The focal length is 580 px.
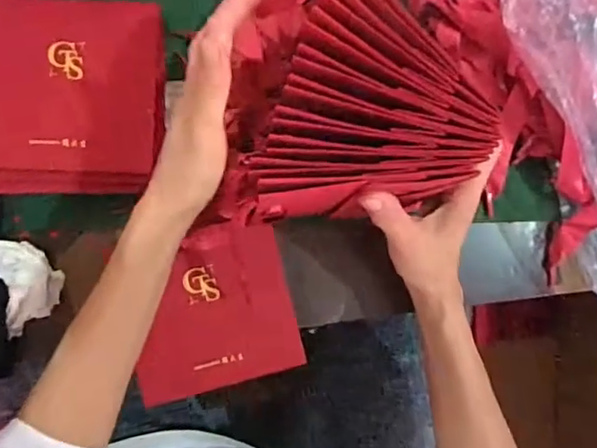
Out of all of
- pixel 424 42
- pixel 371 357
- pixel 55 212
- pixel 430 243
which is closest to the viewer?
pixel 424 42

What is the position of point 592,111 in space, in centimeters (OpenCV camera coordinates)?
(21.2, -8.1, 42.9)

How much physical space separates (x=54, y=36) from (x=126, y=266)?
0.205m

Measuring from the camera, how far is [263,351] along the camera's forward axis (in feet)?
1.587

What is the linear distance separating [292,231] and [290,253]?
0.019 m

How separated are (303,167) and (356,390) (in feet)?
0.939

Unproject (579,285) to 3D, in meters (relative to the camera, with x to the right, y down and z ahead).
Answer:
(0.244, 0.054, 0.519)

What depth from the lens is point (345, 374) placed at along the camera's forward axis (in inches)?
22.19

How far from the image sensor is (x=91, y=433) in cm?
38.9

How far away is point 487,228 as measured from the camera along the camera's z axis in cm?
52.3

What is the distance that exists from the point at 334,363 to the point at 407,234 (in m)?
0.209

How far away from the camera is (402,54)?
36.4 centimetres

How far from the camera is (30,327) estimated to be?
49.6 centimetres

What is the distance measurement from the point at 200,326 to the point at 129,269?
0.415 feet

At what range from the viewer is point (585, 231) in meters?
0.510

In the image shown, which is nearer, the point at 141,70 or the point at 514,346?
the point at 141,70

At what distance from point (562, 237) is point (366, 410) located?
240mm

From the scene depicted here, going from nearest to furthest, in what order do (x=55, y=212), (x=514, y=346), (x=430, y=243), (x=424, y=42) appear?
(x=424, y=42) → (x=430, y=243) → (x=55, y=212) → (x=514, y=346)

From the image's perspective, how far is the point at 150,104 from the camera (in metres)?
0.454

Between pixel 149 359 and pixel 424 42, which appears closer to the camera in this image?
pixel 424 42

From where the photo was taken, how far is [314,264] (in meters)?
0.498

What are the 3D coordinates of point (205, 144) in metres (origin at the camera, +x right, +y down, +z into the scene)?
(-0.055, -0.047, 0.338)

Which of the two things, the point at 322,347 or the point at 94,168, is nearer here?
the point at 94,168
